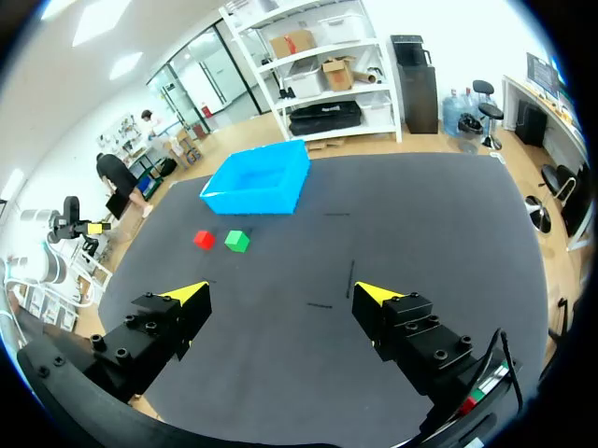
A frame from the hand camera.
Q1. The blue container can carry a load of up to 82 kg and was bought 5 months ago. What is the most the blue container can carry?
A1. The blue container can carry up to 82 kg.

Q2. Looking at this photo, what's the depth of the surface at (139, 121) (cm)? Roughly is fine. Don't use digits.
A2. Two hundred ninety centimetres

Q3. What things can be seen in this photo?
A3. A blue bin, a red cube and a green cube on a dark table, with a gripper in front and shelves, stools, a desk and people in the background.

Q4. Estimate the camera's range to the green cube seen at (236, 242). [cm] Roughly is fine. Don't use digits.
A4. Thirty-six centimetres

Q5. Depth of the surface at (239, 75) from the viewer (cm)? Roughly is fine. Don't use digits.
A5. Two hundred eighty centimetres

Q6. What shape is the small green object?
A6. A cube

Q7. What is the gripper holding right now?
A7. Nothing, it is empty

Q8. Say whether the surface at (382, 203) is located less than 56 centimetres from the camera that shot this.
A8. Yep

